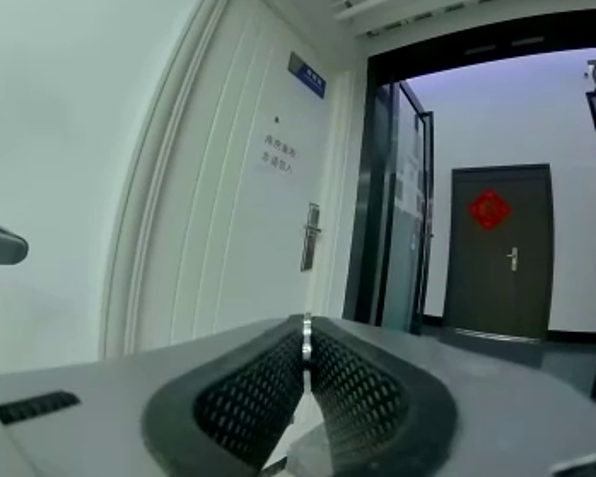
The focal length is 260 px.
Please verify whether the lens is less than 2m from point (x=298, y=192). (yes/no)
yes
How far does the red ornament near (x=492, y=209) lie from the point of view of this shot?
approximately 3.18m
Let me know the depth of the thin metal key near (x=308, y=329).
approximately 0.11m
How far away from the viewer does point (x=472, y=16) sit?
approximately 1.13m
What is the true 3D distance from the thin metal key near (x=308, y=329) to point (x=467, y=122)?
approximately 4.74m
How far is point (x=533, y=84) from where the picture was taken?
approximately 2.68m
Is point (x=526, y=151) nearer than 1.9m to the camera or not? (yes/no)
no
